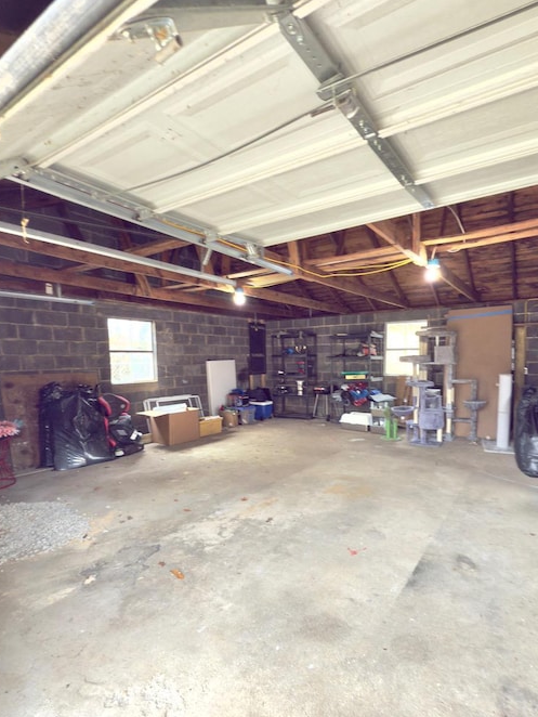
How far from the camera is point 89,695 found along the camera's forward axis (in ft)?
4.76

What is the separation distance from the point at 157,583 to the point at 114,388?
447cm

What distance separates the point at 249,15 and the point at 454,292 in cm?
660

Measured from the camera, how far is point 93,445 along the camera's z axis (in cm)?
511

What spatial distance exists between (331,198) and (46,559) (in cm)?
312

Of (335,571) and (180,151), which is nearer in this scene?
(180,151)

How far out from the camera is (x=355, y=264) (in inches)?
175

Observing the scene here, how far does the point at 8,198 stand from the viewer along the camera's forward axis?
3.56m

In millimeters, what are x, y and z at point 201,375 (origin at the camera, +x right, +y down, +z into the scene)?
(-1377, 400, 7650)

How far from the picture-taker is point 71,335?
18.7ft

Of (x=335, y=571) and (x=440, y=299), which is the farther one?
(x=440, y=299)

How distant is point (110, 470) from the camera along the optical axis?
4.73m

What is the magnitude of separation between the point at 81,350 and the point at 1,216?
2.45 m

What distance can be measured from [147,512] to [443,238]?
3.89m

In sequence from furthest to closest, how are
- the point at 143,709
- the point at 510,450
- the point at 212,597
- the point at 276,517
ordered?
the point at 510,450 → the point at 276,517 → the point at 212,597 → the point at 143,709

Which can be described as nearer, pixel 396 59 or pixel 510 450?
pixel 396 59

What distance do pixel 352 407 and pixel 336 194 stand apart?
6.32 metres

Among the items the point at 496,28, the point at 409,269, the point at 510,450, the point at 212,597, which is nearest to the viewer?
the point at 496,28

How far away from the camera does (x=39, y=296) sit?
193 inches

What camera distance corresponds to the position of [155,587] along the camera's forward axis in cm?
216

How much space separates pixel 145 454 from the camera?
18.2 ft

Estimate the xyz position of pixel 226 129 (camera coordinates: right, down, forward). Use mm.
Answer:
(-159, -917, 1529)

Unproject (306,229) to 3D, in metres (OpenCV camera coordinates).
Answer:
(0.30, -0.94, 2.70)
